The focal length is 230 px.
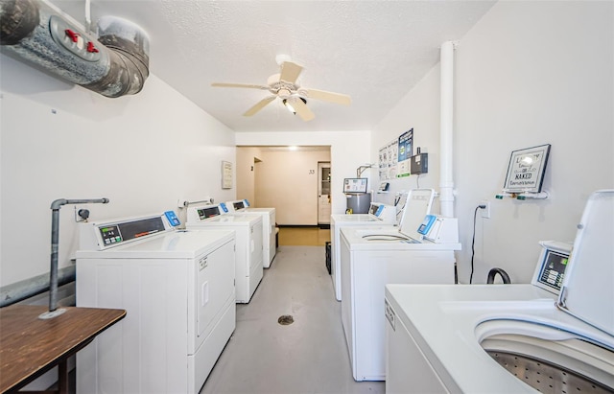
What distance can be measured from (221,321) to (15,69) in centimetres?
188

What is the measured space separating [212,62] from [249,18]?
2.19 feet

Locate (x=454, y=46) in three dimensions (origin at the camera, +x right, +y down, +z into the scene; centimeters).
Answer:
(109, -112, 168)

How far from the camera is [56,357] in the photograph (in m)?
0.74

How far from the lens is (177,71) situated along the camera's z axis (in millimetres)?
2082

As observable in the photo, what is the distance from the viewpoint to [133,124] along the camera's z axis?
1.90 meters

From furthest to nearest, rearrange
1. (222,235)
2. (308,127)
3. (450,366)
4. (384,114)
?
1. (308,127)
2. (384,114)
3. (222,235)
4. (450,366)

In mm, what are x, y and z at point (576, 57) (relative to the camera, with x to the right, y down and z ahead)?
(1098, -572, 926)

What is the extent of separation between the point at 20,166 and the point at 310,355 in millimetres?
2117

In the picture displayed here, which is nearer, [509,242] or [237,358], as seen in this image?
[509,242]

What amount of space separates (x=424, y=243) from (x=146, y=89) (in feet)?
8.61

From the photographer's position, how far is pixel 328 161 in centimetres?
711

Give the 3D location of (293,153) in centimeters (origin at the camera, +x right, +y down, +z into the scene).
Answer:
(-43, -133, 698)

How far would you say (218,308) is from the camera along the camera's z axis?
1.65 meters

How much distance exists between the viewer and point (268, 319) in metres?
2.19

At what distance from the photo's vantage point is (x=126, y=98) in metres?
1.81

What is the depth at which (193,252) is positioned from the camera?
130 cm

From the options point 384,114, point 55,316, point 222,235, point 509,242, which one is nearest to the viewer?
point 55,316

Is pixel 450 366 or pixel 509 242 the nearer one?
pixel 450 366

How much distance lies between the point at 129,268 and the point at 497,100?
7.63 ft

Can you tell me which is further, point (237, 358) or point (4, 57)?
point (237, 358)

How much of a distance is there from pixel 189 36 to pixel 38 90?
36.1 inches

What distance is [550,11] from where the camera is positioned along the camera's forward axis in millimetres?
1021
